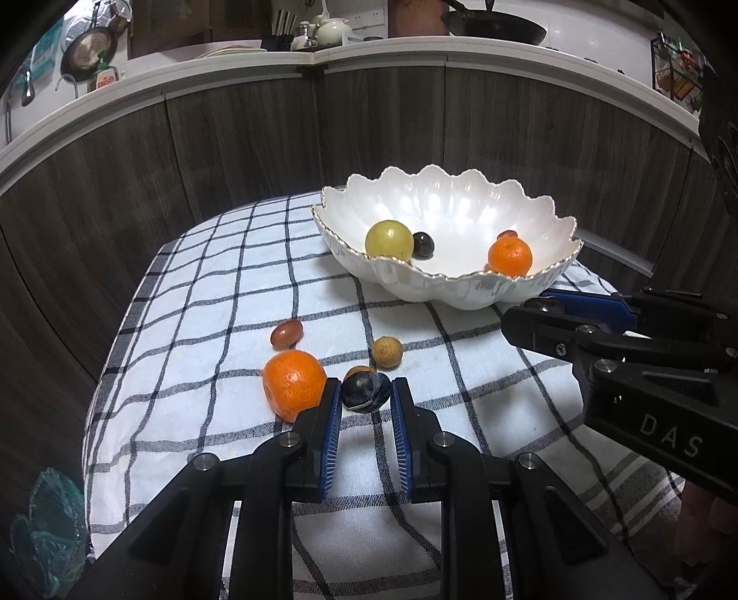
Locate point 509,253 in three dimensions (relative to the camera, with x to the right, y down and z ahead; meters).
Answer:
(0.135, -0.056, 0.237)

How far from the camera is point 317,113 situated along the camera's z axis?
26.24 inches

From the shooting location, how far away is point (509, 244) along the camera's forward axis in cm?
24.0

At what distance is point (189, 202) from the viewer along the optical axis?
48.7 centimetres

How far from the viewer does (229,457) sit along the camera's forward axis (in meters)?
0.147

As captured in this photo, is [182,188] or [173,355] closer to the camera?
[173,355]

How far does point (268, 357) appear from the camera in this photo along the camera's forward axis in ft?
0.693

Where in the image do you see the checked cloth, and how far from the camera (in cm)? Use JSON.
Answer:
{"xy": [222, 296], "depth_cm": 27.0}

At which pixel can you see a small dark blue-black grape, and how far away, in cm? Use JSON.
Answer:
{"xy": [366, 391], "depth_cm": 11.2}

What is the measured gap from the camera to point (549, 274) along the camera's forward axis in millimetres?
173

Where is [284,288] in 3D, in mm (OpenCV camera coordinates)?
(-81, -26, 276)

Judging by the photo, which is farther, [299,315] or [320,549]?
[299,315]

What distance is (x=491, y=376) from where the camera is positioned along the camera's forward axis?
7.36 inches

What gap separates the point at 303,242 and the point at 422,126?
46.1 centimetres

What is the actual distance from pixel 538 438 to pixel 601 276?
1.988 feet

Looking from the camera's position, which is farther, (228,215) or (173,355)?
(228,215)

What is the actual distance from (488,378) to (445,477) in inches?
5.50

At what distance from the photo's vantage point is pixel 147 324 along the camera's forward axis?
23.9cm

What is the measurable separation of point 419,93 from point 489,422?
672 millimetres

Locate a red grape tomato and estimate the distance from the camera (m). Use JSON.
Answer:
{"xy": [286, 333], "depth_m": 0.215}
